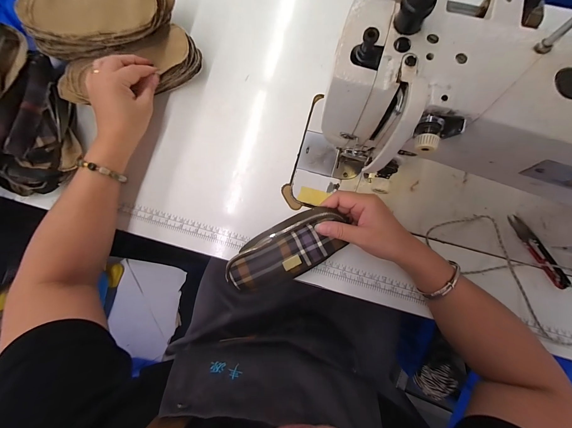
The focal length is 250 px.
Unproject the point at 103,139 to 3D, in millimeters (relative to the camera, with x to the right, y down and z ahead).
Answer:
(-255, -104, 347)

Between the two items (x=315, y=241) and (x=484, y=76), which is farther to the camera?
(x=315, y=241)

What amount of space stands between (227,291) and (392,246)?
0.933 ft

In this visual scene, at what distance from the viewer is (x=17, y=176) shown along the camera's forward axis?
348 mm

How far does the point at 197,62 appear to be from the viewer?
39.0 cm

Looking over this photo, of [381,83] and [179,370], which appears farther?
[179,370]

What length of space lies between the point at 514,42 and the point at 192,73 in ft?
1.296

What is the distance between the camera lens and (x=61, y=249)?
30.0 cm

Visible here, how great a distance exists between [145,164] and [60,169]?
4.13 inches

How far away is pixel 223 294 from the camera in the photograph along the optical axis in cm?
44.1

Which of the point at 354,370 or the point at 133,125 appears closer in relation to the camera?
the point at 133,125

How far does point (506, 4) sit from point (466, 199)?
0.848ft

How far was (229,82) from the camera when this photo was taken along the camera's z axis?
41.0cm

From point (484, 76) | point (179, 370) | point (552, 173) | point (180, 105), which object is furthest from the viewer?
point (180, 105)

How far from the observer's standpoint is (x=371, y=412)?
0.274 m

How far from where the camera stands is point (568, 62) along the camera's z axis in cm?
16.3

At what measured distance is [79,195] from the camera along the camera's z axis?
12.59 inches

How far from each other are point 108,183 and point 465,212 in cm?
51.5

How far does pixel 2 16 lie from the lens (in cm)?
39.4

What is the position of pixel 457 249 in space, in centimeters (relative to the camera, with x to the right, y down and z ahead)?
(25.0, 5.2, 36.2)

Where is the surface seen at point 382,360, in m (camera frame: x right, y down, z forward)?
(0.193, 0.294, 0.497)

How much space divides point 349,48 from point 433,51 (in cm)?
5.5

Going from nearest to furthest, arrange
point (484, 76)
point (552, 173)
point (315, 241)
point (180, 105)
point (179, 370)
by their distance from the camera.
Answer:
point (484, 76)
point (552, 173)
point (179, 370)
point (315, 241)
point (180, 105)
